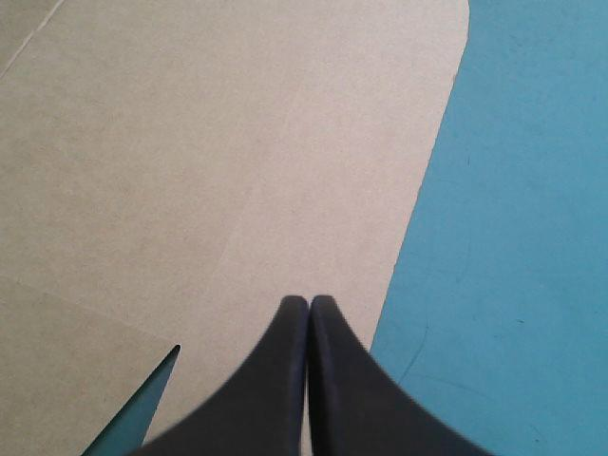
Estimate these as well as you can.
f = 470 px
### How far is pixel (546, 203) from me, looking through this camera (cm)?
roughly 30.8 cm

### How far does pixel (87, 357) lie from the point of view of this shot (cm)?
roughly 25.6 cm

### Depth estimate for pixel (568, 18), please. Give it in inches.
roughly 14.4 in

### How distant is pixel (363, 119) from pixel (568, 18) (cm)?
roughly 18.9 cm

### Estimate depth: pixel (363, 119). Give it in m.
roughly 0.321 m

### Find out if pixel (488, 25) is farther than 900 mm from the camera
no

